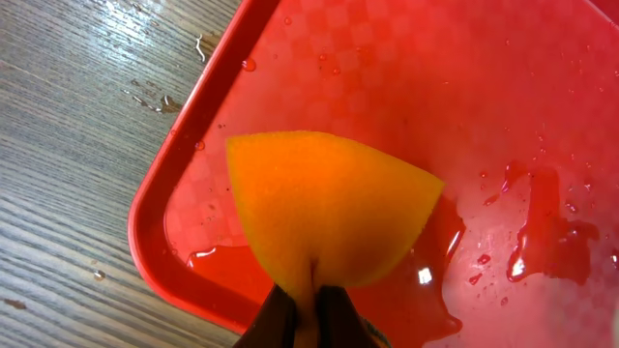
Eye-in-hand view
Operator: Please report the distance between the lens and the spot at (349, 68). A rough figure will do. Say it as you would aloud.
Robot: Nineteen centimetres.
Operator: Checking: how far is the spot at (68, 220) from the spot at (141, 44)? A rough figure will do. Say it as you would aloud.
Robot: Eleven centimetres.
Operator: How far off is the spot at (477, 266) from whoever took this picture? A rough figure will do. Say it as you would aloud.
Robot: Twenty-two centimetres.
